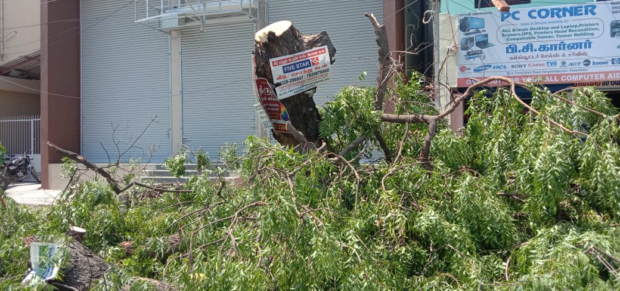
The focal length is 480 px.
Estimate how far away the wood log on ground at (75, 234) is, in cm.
487.9
